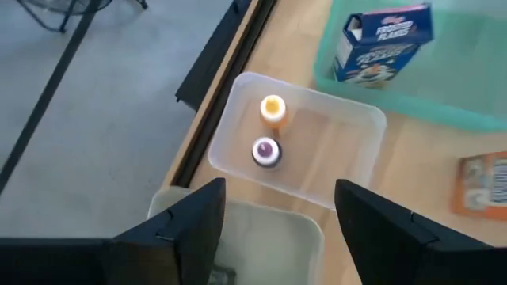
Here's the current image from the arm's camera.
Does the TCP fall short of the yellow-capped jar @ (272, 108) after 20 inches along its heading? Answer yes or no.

no

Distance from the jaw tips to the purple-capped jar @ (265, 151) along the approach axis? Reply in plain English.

The along-axis distance from the fingertips to the purple-capped jar @ (265, 151) works out to 0.150 metres.

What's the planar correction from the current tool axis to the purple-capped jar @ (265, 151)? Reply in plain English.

The in-plane displacement from the gripper axis to the purple-capped jar @ (265, 151) amounts to 0.001 metres left and 0.041 metres down.

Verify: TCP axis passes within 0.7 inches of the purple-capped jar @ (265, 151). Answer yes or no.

no

